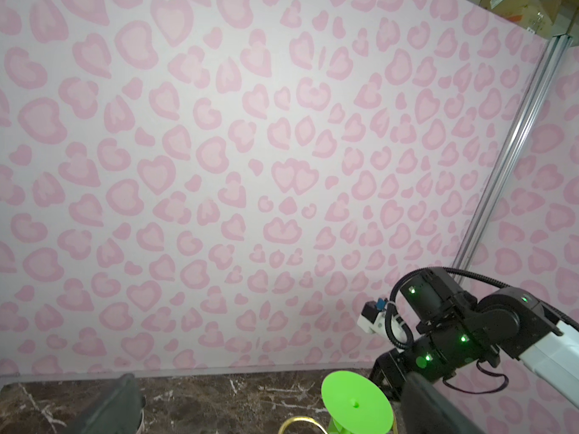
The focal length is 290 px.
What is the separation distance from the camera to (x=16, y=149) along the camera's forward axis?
0.469 m

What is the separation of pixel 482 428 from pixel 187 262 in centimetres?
92.4

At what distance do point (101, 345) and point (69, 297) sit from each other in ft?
0.438

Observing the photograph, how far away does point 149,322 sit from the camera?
0.646 meters

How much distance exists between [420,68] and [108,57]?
0.663 metres

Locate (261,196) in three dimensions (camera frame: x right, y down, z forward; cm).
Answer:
(-6.8, -4.3, 66.2)

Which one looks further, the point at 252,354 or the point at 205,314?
the point at 252,354

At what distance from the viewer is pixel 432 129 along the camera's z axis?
76.6cm

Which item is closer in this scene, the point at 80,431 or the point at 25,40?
the point at 80,431

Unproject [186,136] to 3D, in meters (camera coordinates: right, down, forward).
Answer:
(-0.211, -0.151, 0.568)

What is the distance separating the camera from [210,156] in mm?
596

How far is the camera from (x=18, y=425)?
0.476m

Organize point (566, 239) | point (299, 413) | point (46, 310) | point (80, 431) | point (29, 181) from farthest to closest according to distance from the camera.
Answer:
point (566, 239) → point (299, 413) → point (46, 310) → point (29, 181) → point (80, 431)

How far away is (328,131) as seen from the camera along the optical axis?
67.6 cm

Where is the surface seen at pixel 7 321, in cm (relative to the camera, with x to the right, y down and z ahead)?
(-58.1, 20.2, 53.8)

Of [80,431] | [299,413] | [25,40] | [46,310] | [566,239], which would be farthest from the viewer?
[566,239]

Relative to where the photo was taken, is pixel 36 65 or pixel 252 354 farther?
pixel 252 354

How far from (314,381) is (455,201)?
0.623 m

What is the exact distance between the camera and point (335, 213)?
74.4cm

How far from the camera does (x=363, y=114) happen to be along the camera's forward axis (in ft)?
2.279

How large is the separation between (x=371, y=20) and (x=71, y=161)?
0.661 m

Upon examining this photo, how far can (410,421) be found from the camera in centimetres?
9.1

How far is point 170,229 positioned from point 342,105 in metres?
0.468
